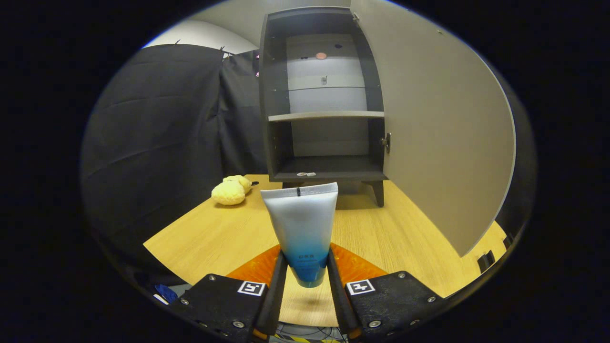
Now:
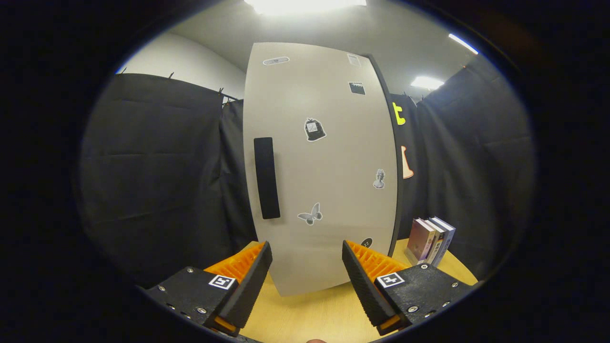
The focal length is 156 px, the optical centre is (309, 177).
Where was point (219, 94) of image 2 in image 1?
[220, 51]
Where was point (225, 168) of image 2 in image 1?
[223, 106]
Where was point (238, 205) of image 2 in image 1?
[235, 140]
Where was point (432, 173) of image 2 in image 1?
hidden
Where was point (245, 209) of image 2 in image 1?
[241, 143]
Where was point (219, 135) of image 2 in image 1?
[219, 80]
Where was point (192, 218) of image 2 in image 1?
[187, 155]
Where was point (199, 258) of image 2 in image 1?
[190, 201]
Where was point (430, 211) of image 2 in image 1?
hidden
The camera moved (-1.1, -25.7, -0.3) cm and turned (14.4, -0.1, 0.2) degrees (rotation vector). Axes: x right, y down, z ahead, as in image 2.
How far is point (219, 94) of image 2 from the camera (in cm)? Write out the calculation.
Same point in image 1: (220, 51)
Lens distortion: too large to triangulate
Depth by eye ~ 102.4 cm
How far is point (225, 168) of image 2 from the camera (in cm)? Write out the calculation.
Same point in image 1: (223, 106)
Lens distortion: too large to triangulate
Depth by eye ~ 100.0 cm
